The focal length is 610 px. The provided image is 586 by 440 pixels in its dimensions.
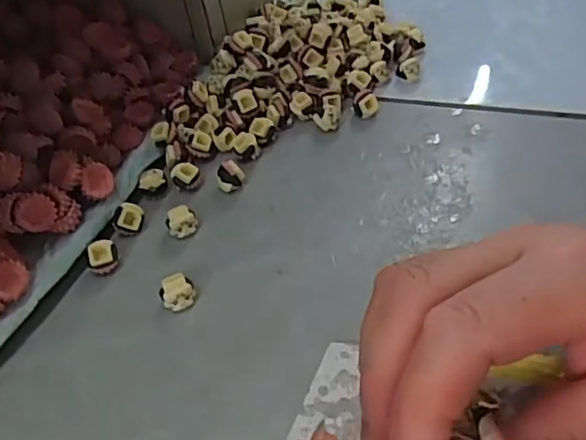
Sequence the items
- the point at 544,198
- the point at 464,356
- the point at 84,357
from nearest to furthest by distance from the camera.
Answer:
the point at 464,356
the point at 84,357
the point at 544,198

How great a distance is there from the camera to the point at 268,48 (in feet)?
1.297

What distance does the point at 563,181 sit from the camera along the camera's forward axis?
326mm

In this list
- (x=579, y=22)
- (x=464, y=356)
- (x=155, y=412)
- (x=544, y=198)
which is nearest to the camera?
(x=464, y=356)

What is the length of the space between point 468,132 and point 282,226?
12.9 centimetres

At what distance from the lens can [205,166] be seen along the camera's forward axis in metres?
0.361

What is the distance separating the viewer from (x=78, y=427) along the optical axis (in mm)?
251

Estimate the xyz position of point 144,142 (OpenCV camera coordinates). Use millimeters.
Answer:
(-90, -47, 365)

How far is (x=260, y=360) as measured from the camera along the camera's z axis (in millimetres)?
264

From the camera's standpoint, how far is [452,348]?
0.156 meters

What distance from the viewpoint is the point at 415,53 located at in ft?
1.378

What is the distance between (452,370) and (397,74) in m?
0.282

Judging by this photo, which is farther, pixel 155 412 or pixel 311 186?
pixel 311 186

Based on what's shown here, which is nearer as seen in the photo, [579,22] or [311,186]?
[311,186]

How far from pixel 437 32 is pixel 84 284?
299 mm

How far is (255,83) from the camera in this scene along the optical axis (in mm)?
380

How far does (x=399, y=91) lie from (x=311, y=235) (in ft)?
0.451

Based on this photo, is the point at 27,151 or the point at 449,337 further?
the point at 27,151

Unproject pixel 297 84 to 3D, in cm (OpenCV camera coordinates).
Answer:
(0.3, -8.9, 39.5)

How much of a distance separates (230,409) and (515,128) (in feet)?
0.749

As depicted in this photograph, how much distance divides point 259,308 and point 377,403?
4.69 inches

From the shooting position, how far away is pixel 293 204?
12.99 inches

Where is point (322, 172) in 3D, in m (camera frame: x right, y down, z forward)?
(0.017, -0.028, 0.350)
